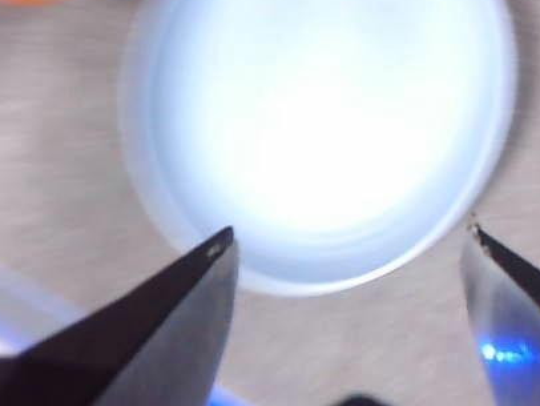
Input: vertical gripper-frame offset to the plate near (180, 24)? (Unit: millimetres) Return JSON. Positive means up.
Output: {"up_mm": 1}
Input: Work out how far left or right the plate near (180, 24) is from the claw. (Unit: millimetres) Return JSON. Positive means left.
Output: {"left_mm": 100}
Input: How far must the jaws travel forward to reach the level of the plate near (180, 24)? (Unit: millimetres) Return JSON.
Output: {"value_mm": 236}
